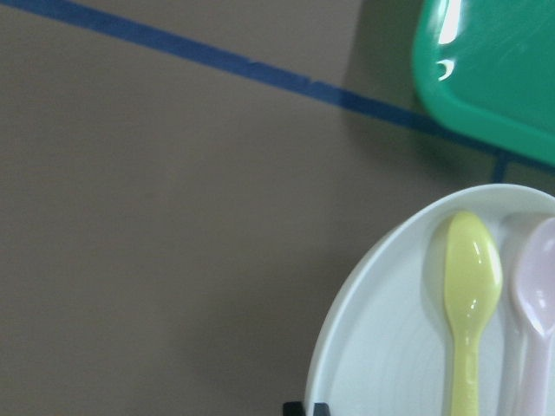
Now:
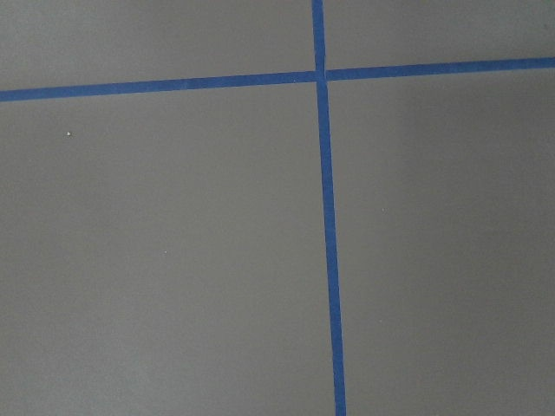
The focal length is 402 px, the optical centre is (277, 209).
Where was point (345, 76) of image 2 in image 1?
out of view
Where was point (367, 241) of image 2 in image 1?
out of view
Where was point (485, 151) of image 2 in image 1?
[16, 179]
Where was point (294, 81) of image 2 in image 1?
out of view
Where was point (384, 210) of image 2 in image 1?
out of view
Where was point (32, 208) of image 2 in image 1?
out of view
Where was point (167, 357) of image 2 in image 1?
out of view
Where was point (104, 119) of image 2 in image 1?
out of view
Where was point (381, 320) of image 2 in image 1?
out of view
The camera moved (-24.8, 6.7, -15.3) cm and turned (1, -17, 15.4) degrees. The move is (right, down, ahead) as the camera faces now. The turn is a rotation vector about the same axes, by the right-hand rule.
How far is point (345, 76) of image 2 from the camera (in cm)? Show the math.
Same point in image 1: out of view, so can't triangulate
Depth by eye ≈ 36.4 cm
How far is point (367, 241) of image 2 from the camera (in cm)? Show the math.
Same point in image 1: out of view, so can't triangulate
Depth by eye ≈ 36.8 cm
